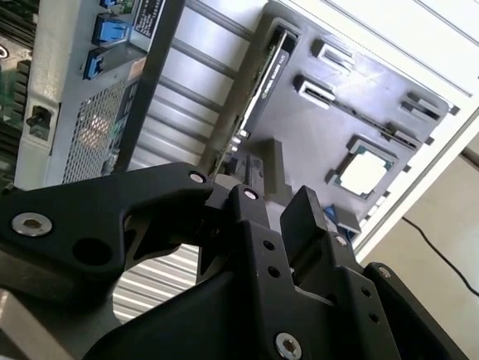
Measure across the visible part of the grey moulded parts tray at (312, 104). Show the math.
Real size ≈ 21.3 cm
Edge pixels: (234, 82), (395, 176)
Apparent size = √((395 − 234)² + (176 − 82)²) = 186 px
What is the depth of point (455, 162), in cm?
129.1
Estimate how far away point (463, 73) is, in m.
0.332
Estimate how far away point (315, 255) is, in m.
0.119
